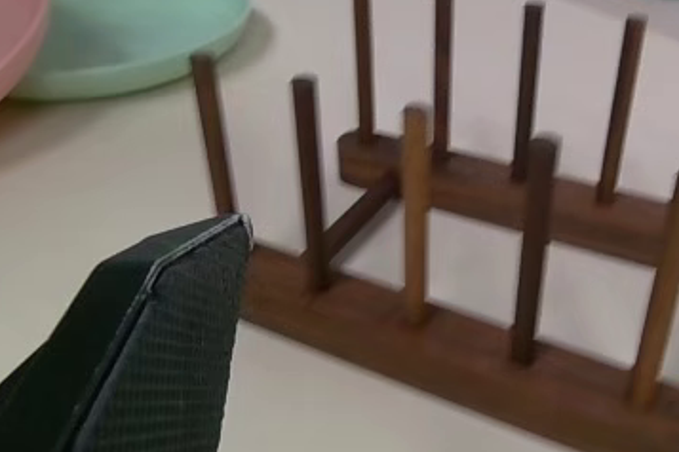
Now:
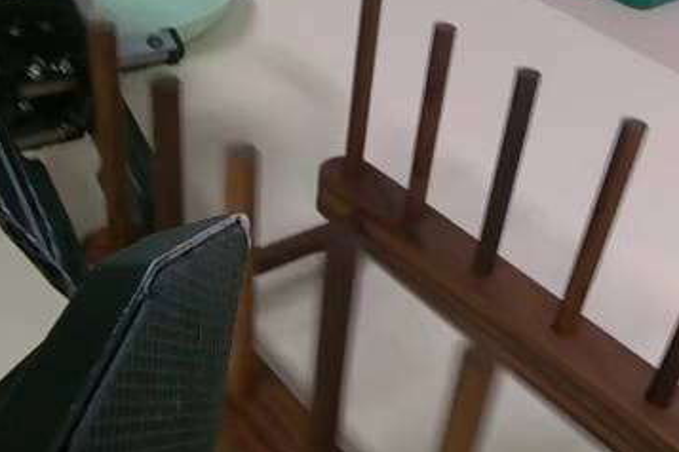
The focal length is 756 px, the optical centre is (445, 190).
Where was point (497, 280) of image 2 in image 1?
moved
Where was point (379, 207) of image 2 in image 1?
moved
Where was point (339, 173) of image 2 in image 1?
moved
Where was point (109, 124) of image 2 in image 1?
moved
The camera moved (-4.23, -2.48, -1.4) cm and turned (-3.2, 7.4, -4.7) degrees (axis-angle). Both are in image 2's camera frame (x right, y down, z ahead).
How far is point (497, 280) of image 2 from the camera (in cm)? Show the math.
In image 1: it moved, so can't triangulate
Depth ≈ 23.4 cm
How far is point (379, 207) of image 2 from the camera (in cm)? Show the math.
In image 1: it moved, so can't triangulate
Depth ≈ 25.6 cm
